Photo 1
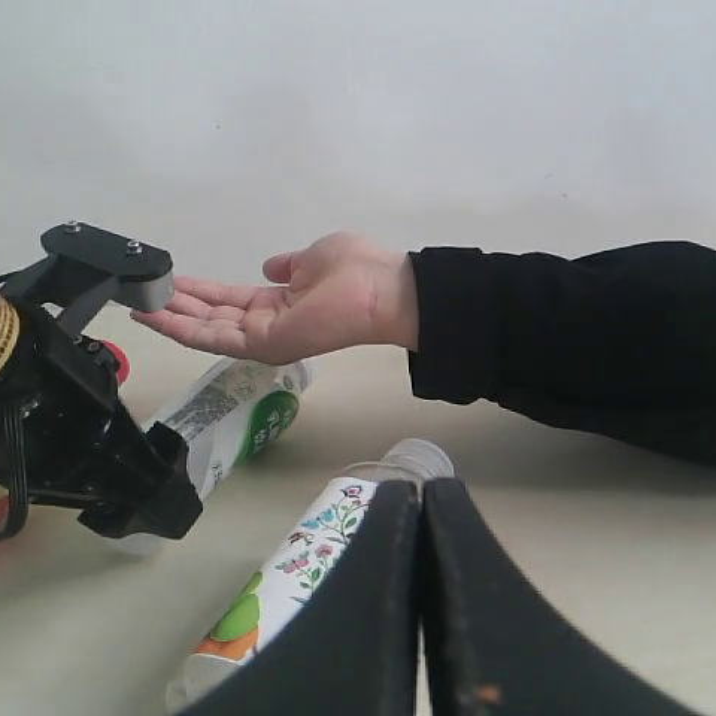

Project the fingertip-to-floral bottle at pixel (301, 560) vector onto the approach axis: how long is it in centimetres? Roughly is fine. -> About 16 centimetres
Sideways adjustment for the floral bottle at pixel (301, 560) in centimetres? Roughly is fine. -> Left by 5 centimetres
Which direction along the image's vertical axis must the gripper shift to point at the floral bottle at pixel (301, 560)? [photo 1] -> Down
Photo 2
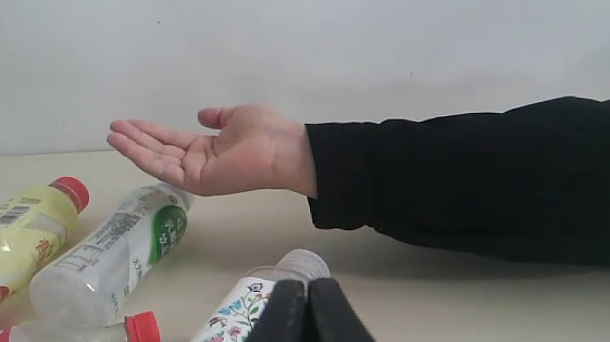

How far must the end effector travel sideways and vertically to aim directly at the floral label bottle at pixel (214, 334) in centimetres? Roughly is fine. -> Left by 5 centimetres, down by 13 centimetres
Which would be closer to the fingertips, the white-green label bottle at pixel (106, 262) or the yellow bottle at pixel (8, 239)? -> The white-green label bottle
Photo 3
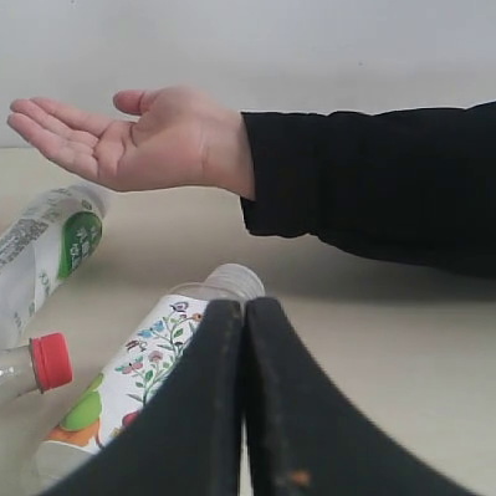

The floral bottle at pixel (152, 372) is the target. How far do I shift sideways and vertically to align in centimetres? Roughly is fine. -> Left by 4 centimetres, down by 13 centimetres
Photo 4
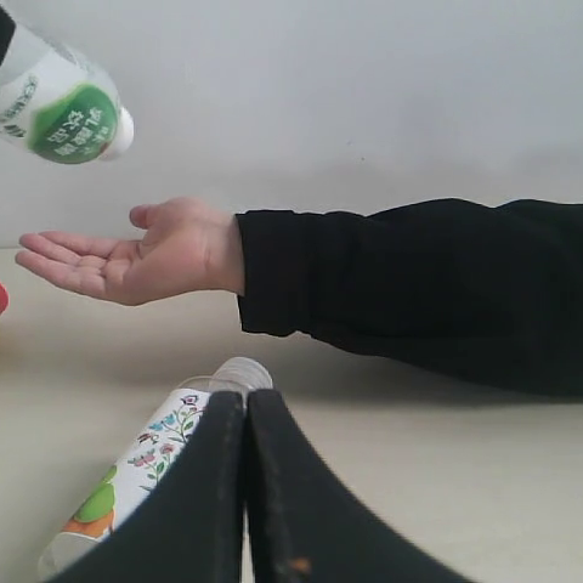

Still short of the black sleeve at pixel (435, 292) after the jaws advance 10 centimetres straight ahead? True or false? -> True
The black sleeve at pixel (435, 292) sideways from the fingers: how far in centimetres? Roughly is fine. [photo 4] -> Right by 13 centimetres
